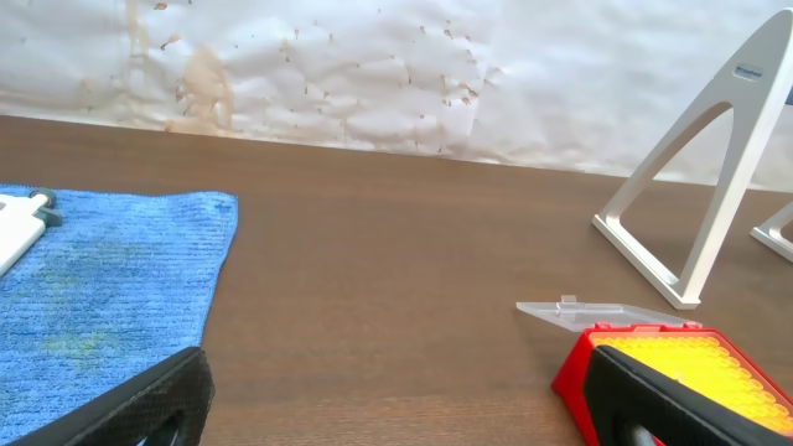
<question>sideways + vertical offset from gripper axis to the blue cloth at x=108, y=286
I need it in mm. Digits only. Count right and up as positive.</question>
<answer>[-231, -109]</answer>
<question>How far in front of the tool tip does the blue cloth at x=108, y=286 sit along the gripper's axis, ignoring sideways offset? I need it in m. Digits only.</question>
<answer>0.172</answer>
